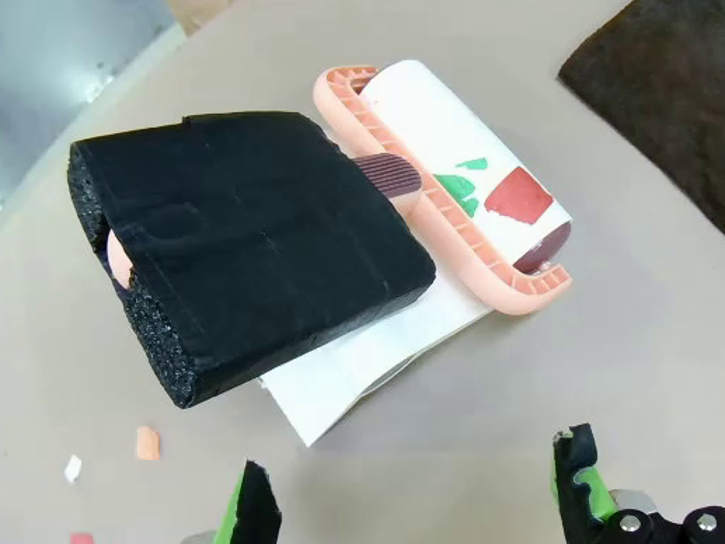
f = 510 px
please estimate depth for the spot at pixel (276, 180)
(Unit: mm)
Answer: about 144 millimeters
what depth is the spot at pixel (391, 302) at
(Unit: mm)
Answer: about 145 millimeters
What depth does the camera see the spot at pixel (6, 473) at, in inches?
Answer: about 10.6 inches
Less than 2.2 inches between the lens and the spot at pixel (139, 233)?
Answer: no
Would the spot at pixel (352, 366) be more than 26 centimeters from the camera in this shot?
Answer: no
